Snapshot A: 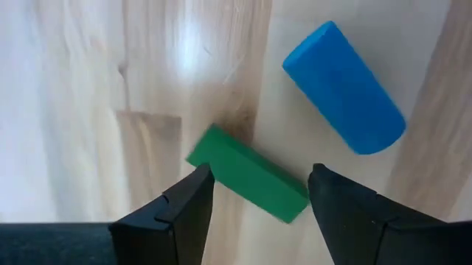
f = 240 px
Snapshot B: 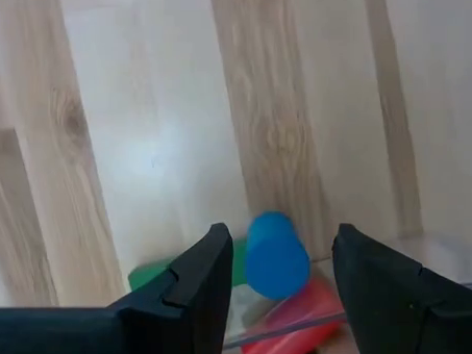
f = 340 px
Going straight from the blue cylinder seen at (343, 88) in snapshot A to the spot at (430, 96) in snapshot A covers 6.2 cm.
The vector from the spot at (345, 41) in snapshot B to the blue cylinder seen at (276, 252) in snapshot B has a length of 13.2 cm.
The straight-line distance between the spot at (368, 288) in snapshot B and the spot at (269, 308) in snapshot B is 14.6 cm.
